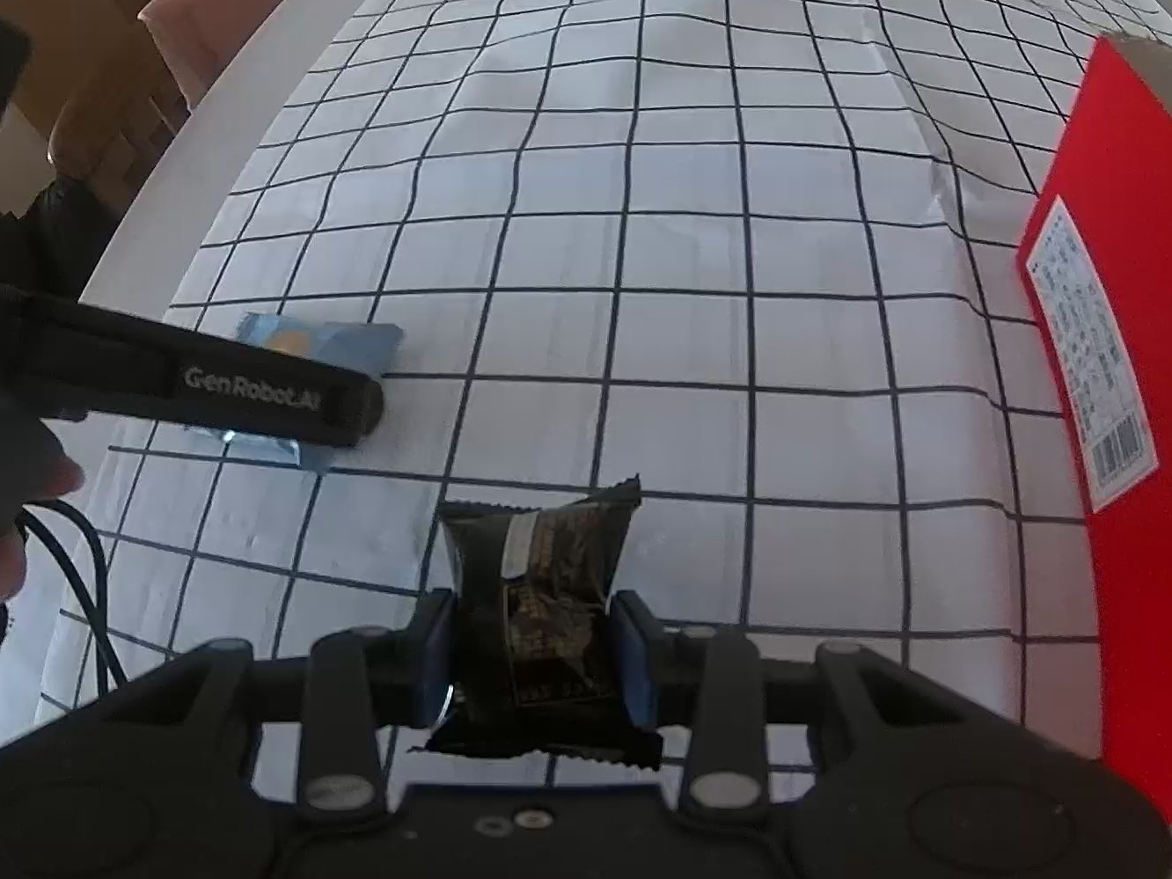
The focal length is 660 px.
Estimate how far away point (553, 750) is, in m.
0.12
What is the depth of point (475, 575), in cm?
13.1
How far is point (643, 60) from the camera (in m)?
0.29
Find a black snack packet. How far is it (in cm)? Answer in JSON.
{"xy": [532, 651], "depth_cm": 12.3}
